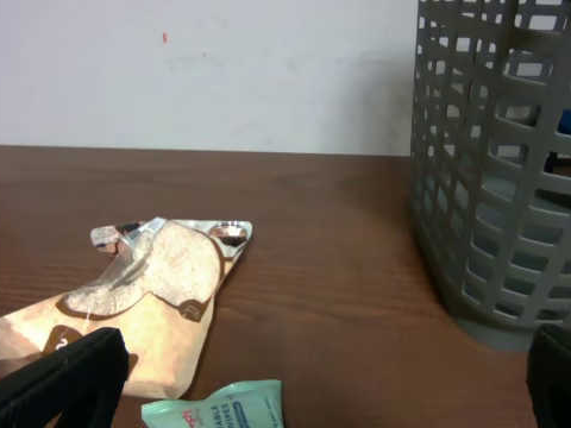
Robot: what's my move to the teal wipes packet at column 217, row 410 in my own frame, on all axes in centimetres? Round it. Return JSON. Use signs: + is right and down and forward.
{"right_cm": -5, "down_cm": 13, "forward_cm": 8}
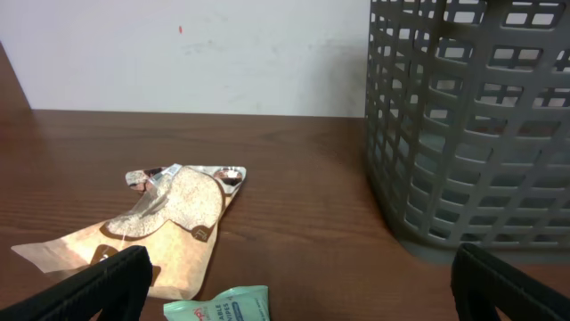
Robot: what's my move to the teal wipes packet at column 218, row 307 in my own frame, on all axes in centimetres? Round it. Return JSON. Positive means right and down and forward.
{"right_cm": -5, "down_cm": 13, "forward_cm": 8}
